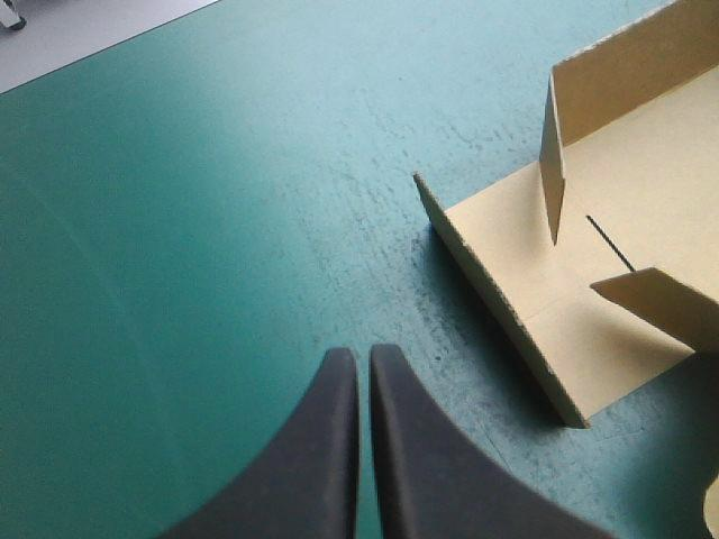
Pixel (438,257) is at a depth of 431mm.
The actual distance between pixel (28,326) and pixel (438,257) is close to 332mm.
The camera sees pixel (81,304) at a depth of 453mm.
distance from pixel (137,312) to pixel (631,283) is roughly 359mm
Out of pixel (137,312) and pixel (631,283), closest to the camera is pixel (631,283).
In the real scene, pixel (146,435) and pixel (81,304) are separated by 123mm, point to point.
